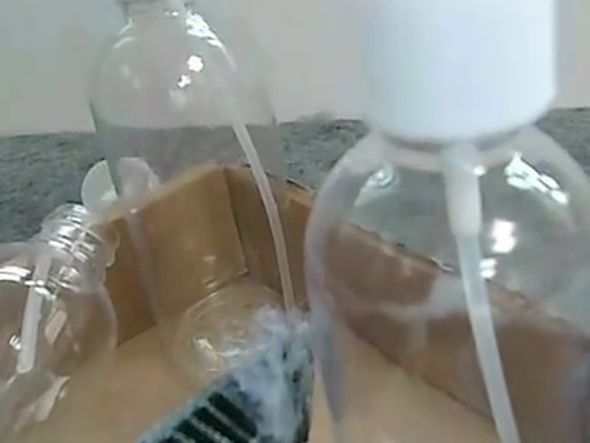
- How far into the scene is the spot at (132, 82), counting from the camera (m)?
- ~0.147 meters
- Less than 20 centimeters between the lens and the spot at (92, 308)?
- yes
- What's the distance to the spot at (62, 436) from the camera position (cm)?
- ~18.0 centimeters
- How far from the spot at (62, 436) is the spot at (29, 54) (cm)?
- ~20.3 centimeters
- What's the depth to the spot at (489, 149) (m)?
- ~0.082 meters
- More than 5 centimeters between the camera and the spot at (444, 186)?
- yes
